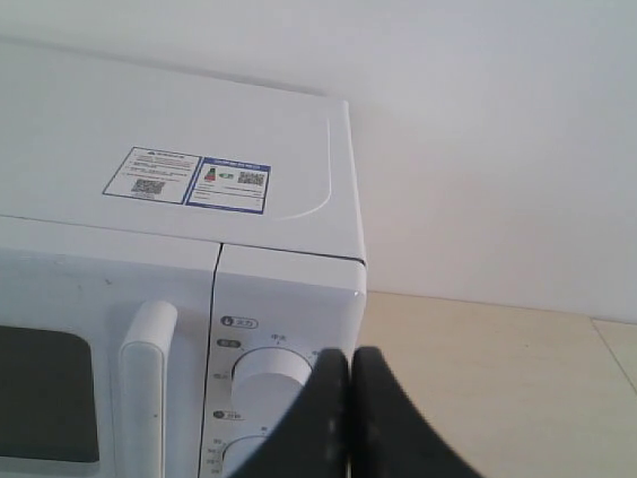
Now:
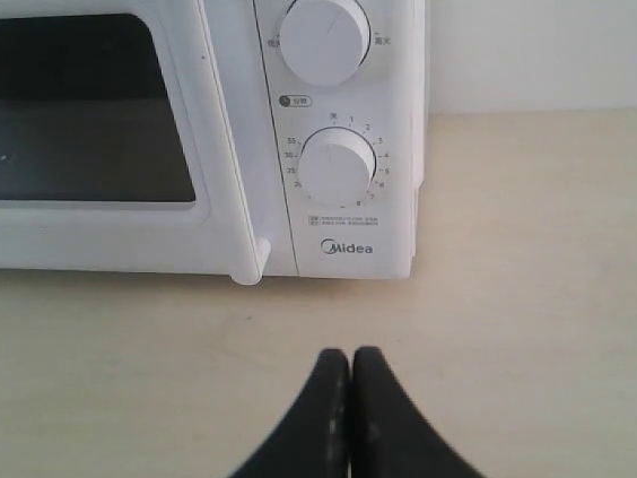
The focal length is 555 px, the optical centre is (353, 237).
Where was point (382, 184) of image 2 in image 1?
hidden
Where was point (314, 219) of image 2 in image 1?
out of view
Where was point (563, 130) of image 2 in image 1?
[429, 324]
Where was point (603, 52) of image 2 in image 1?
[467, 262]
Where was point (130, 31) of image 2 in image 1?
[68, 345]
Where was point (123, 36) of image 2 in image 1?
[59, 347]
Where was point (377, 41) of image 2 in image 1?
hidden
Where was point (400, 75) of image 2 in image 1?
hidden
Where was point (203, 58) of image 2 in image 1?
[155, 414]
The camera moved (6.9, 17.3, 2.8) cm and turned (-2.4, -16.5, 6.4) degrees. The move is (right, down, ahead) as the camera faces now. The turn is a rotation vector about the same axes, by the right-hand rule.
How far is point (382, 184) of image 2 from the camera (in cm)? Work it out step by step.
Same point in image 1: hidden, so can't triangulate
Depth ≈ 34.2 cm
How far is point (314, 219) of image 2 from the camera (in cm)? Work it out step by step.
Same point in image 1: out of view, so can't triangulate
Depth ≈ 36.4 cm
